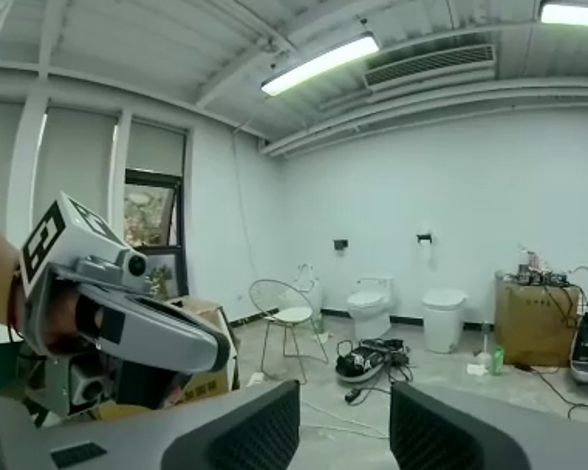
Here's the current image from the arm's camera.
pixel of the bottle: [497, 361]
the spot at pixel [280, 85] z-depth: 212 cm
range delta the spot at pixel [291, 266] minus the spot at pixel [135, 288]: 343 cm
